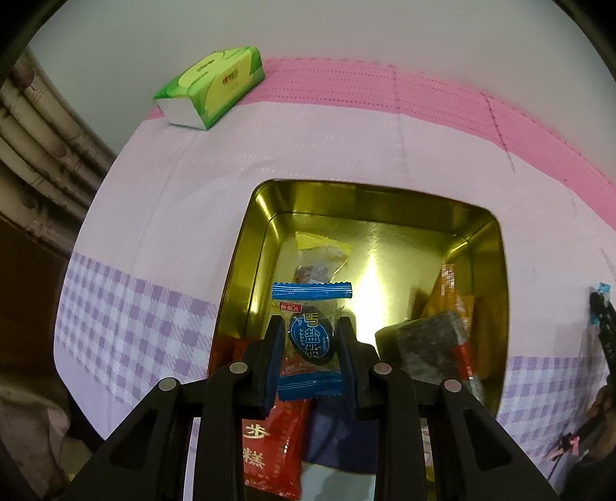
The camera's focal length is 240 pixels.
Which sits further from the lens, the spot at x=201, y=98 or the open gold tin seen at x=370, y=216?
the spot at x=201, y=98

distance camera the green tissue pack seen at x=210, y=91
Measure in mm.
~214 mm

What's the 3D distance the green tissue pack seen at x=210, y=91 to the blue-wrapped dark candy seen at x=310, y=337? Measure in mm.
~287 mm

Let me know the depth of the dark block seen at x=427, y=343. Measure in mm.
~107 mm

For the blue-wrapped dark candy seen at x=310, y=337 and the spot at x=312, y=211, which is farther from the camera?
the spot at x=312, y=211

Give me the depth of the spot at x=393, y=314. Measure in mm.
~162 mm

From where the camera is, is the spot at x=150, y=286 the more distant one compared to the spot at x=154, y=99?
no

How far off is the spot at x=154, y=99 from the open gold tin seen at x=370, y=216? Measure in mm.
~322 mm

